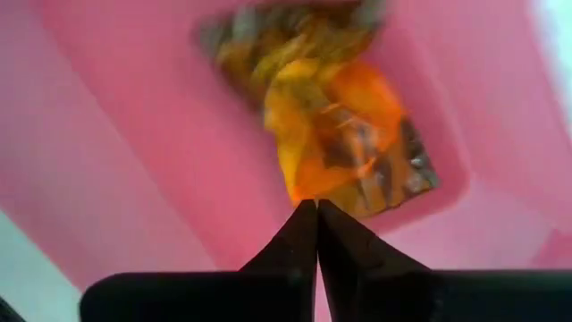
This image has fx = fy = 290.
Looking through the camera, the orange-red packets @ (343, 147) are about 14.9 centimetres away.
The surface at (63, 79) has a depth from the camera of 16.5 centimetres.
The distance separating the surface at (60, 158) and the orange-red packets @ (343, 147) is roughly 17.5 centimetres.
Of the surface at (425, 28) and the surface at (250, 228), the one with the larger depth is the surface at (250, 228).
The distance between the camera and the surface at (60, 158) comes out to 18.1 centimetres.
